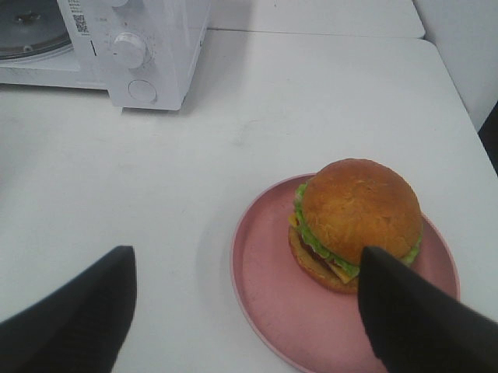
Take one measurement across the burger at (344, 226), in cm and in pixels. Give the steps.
Real span: about 12.4 cm
Endpoints: (292, 253), (414, 192)
Span in the image = sqrt((414 - 292)^2 + (253 - 192)^2) = 136 px
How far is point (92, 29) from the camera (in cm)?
44.5
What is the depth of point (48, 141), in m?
0.504
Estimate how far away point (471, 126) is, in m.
0.534
